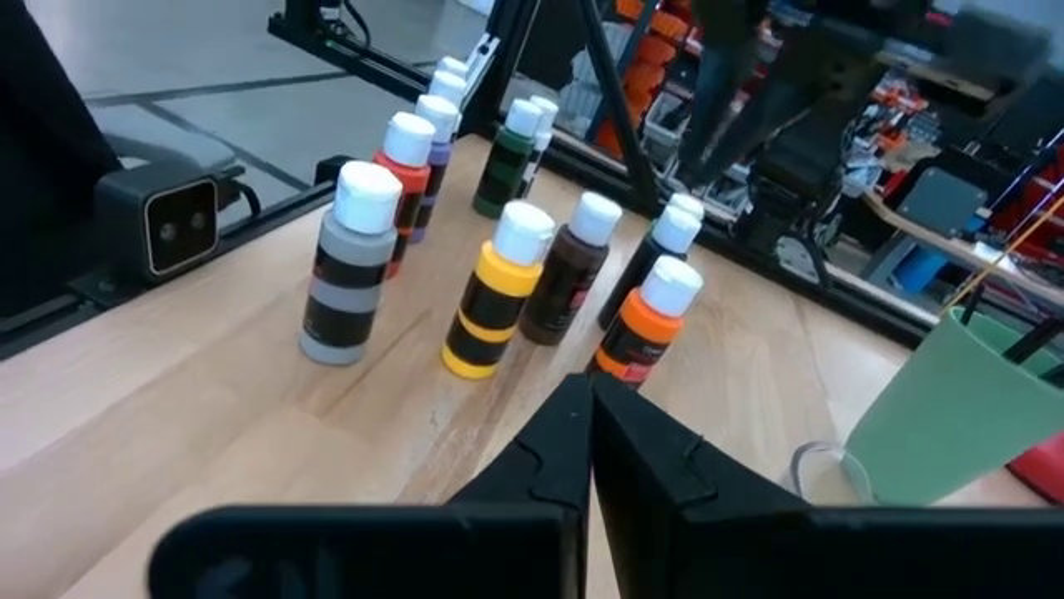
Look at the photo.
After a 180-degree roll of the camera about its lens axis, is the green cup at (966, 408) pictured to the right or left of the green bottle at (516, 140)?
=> Left.
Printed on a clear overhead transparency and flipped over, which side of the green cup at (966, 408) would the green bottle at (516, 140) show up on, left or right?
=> Right.
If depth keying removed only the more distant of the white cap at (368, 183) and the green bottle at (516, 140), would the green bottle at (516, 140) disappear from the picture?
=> Yes.
